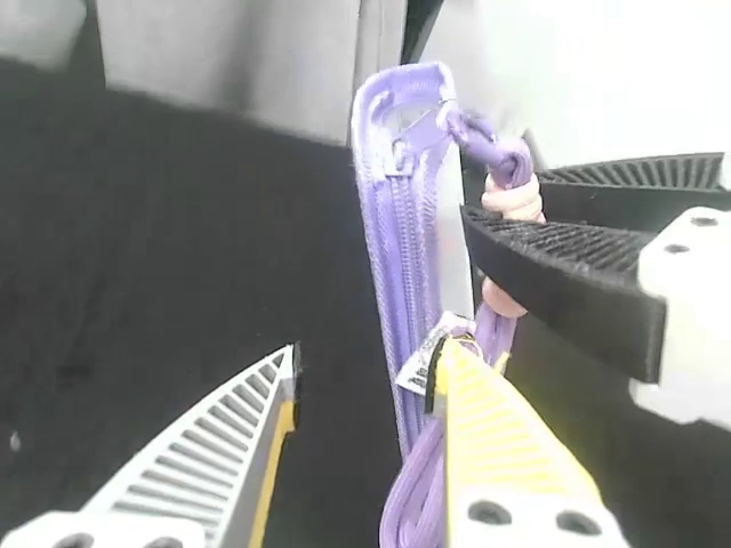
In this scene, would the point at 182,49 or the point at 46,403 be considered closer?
the point at 46,403

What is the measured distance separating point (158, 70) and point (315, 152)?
212mm

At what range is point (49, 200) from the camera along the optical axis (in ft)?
1.196

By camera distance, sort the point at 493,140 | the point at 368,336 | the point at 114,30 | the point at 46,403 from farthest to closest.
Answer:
1. the point at 114,30
2. the point at 368,336
3. the point at 46,403
4. the point at 493,140

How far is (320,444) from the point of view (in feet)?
0.969

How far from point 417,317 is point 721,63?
83.4cm

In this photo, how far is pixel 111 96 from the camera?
0.464 m

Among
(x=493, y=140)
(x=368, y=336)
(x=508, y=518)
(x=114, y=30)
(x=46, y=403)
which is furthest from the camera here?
(x=114, y=30)

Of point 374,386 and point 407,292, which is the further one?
point 374,386

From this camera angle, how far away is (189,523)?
7.4 centimetres

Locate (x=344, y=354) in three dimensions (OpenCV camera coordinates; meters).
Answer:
(-0.005, 0.059, 0.344)

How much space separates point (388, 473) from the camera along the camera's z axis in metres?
0.295

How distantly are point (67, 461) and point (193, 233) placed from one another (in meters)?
0.176

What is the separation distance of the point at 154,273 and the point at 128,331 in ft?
0.160

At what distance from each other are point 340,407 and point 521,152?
210 millimetres

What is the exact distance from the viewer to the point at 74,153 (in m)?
0.402

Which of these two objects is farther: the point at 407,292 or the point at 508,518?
the point at 407,292

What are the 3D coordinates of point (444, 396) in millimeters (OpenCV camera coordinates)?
(21, 29, 117)

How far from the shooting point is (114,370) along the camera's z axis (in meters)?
0.293

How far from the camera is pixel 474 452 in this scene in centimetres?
9.2

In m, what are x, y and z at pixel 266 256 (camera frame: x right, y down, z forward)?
(-0.064, -0.008, 0.386)

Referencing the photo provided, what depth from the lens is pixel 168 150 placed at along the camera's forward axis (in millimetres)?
436

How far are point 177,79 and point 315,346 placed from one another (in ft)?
1.236
